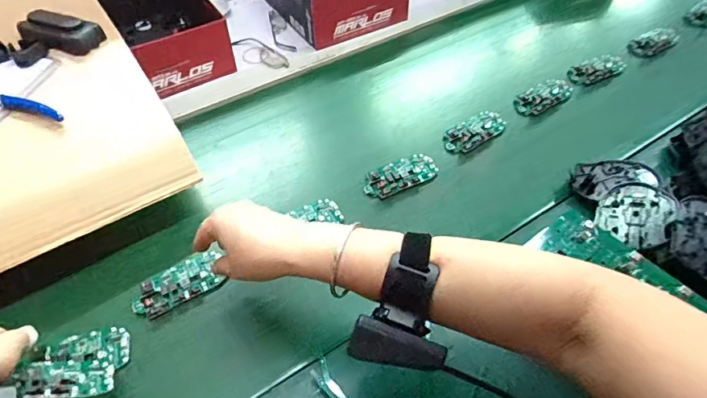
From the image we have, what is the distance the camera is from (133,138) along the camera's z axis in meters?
0.52

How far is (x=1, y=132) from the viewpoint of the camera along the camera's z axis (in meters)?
0.49

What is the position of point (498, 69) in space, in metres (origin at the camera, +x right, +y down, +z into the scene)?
(0.223, -0.200, 0.712)

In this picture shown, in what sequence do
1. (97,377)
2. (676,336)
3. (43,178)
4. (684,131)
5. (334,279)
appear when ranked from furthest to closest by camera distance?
(684,131), (43,178), (97,377), (334,279), (676,336)

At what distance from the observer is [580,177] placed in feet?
1.87

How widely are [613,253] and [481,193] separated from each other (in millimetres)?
206

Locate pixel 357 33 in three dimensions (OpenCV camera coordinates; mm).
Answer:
(7, -276, 767)

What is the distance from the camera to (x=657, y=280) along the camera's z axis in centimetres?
43.1

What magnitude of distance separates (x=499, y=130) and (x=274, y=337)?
407mm

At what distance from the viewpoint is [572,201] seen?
552 millimetres

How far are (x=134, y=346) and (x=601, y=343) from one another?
40.5 centimetres

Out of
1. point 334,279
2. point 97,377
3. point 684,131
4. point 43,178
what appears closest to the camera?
point 334,279

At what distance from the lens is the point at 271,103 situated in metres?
0.69

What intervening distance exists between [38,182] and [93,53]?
190mm

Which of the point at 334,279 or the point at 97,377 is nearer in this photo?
the point at 334,279

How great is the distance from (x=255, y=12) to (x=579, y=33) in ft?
1.84

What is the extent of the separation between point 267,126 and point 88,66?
0.755 ft

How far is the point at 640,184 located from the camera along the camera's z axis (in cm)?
53.7

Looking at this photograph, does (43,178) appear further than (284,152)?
No

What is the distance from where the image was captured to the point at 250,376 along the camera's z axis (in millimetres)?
456

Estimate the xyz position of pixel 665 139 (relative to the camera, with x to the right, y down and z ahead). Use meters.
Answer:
(0.409, -0.078, 0.604)

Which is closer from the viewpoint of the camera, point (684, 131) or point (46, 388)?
point (46, 388)

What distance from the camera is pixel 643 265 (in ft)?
1.42
